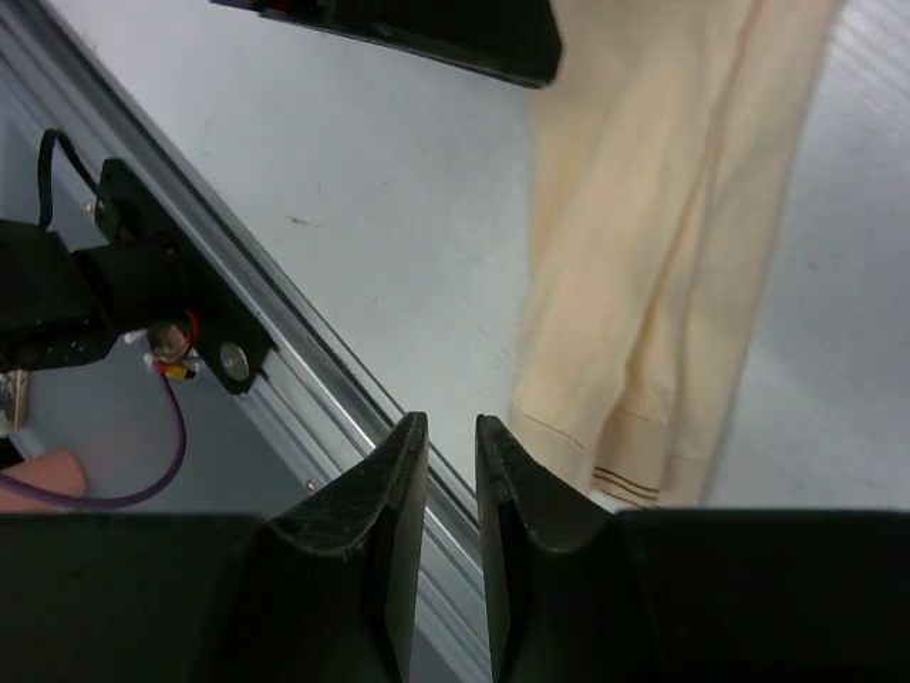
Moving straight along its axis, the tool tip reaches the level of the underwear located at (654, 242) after 92 millimetres.
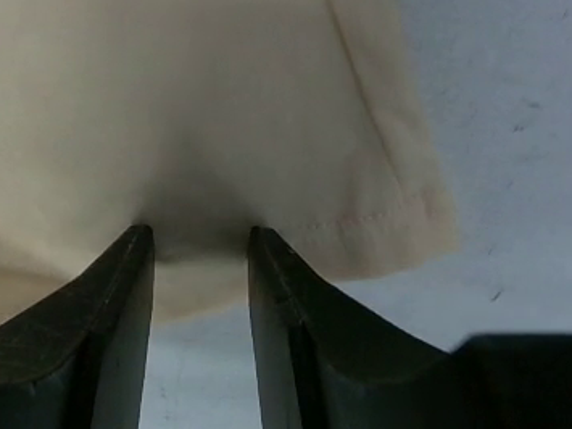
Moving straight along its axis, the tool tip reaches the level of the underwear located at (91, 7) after 14 millimetres.
